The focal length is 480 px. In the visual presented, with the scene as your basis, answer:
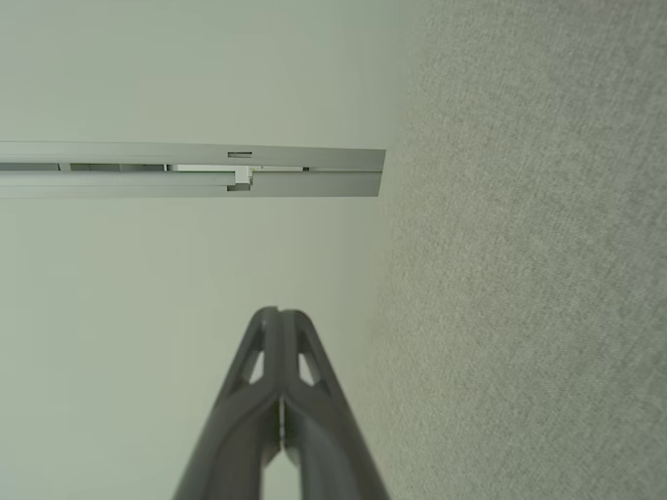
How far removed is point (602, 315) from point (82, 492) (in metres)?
0.967

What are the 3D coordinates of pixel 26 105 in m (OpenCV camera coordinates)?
(-0.366, -0.175, 0.543)

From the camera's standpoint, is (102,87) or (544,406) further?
(102,87)

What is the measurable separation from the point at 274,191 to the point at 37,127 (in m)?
0.312

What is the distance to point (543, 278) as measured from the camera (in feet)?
0.660

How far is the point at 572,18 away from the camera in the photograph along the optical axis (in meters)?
0.189

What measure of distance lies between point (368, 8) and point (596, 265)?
517mm

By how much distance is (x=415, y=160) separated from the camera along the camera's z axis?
1.083ft

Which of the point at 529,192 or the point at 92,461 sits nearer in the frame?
the point at 529,192

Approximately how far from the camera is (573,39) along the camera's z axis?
0.188 metres

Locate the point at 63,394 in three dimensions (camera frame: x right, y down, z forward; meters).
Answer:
(-0.438, 0.236, 0.723)

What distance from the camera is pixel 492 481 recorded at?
0.764 feet

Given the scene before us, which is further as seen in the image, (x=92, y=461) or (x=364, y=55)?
(x=92, y=461)

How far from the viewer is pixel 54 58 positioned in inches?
20.93

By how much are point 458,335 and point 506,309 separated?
4.6 cm

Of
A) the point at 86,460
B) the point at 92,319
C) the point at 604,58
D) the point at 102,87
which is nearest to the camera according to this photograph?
the point at 604,58

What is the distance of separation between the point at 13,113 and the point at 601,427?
64.5 cm

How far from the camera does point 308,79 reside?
24.16 inches

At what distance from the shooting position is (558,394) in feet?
0.630

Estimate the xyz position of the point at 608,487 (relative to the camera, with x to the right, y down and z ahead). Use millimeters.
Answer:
(93, 81, 170)

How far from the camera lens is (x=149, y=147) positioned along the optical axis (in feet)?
1.984

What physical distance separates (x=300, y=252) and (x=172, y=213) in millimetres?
196

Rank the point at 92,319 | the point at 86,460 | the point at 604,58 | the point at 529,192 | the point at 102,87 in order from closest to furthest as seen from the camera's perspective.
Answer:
the point at 604,58 → the point at 529,192 → the point at 102,87 → the point at 92,319 → the point at 86,460
